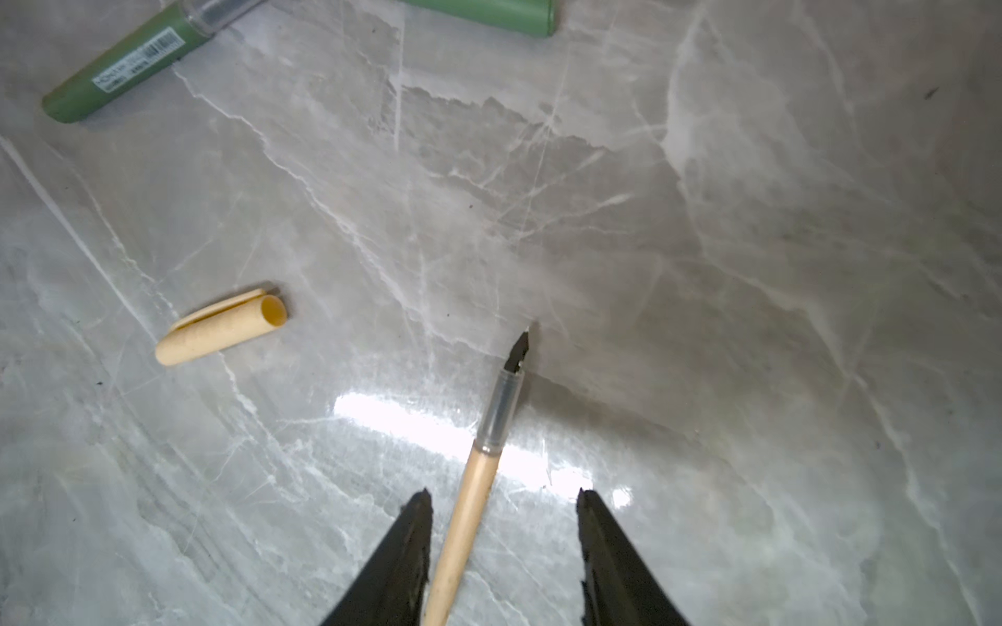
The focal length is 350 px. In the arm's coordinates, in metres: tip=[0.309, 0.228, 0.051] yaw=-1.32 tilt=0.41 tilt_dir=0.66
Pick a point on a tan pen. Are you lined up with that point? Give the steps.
Tan pen: pixel (496, 422)
Going straight down, the gripper lands at: (519, 441)
Gap right in the image ~ -0.009 m
Gap up in the image ~ 0.009 m
Image right, in the arm's axes = (cos(yaw), sin(yaw)) = (cos(-1.32), sin(-1.32)) = (0.248, -0.969)
Image up, in the arm's axes = (-sin(yaw), cos(yaw)) = (0.969, 0.248)
Move = gap right * image right + gap up * image up = -0.009 * (0.248, -0.969) + 0.009 * (0.969, 0.248) = (0.006, 0.011) m
New position = tip + move = (0.309, 0.228) + (0.006, 0.011) = (0.315, 0.239) m
Distance to move = sqrt(0.006**2 + 0.011**2) = 0.013 m
Lined up (within 0.02 m)? 0.013 < 0.02, so yes
